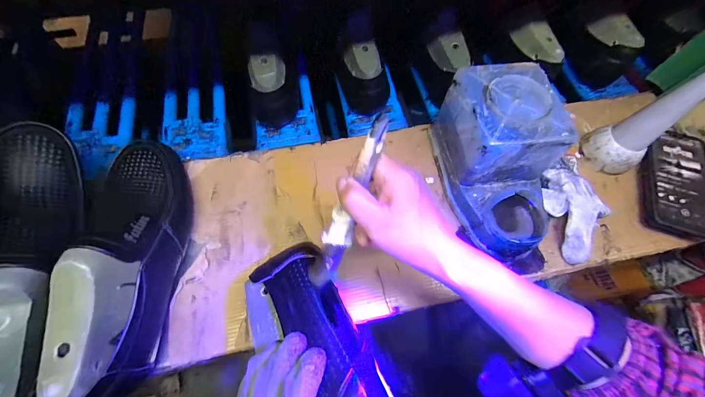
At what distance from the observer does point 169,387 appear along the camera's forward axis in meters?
0.810

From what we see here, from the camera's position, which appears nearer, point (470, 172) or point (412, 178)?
point (412, 178)

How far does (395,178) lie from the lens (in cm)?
22.9

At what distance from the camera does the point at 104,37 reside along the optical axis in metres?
0.541

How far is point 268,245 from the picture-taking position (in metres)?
0.357

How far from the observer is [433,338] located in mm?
539

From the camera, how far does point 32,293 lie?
24.0 cm

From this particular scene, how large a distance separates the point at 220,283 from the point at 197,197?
11.5 cm

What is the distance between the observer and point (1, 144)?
278 millimetres

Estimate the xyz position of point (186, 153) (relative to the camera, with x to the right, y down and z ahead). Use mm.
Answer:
(-241, -65, 431)

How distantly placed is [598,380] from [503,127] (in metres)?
0.217

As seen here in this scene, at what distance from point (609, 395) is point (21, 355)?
44.0 cm

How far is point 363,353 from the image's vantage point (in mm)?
234

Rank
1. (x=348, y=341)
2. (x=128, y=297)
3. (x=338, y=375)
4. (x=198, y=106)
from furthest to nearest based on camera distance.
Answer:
(x=198, y=106), (x=128, y=297), (x=348, y=341), (x=338, y=375)

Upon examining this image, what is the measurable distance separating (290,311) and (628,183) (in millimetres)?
465

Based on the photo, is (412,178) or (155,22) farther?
(155,22)

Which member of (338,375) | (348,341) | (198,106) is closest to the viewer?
(338,375)

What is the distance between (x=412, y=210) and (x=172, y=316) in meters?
0.282

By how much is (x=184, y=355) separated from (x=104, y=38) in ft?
1.902

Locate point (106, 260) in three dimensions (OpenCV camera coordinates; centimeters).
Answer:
(-21.3, 5.3, 25.8)

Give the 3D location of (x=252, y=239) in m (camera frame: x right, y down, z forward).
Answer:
(-0.121, 0.050, 0.360)

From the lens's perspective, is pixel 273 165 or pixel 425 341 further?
pixel 425 341

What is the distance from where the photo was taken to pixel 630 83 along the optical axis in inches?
20.37
